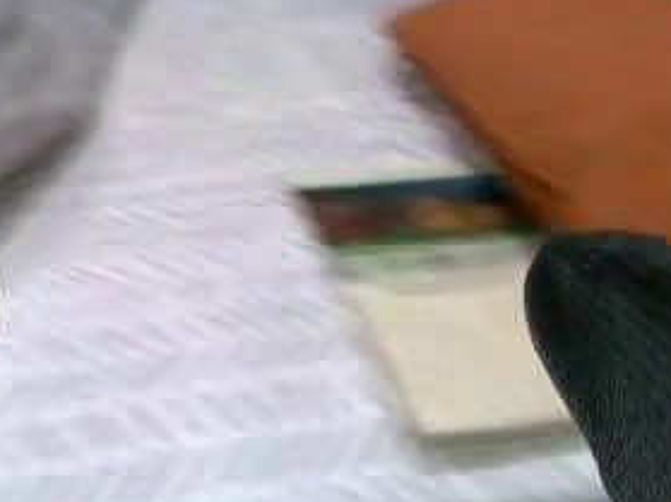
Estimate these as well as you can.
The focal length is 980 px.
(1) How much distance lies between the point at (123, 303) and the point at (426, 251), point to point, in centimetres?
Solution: Straight line: 20.6 centimetres.
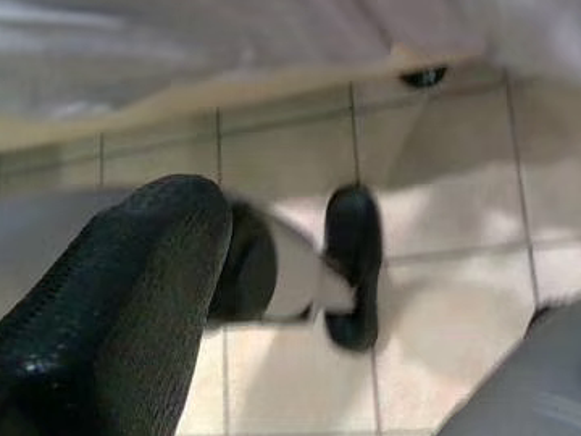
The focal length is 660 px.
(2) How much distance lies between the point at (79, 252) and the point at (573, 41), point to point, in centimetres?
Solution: Straight line: 36.1 centimetres.
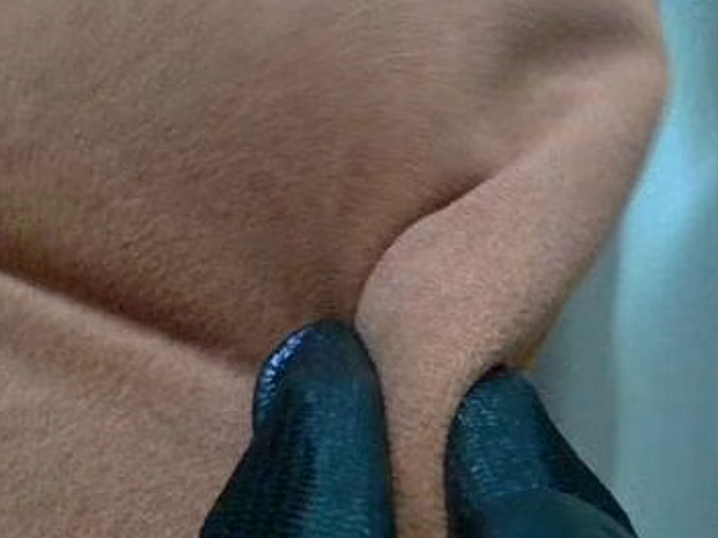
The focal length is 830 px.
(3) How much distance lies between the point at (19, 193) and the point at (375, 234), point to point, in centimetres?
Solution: Straight line: 4.6 centimetres.
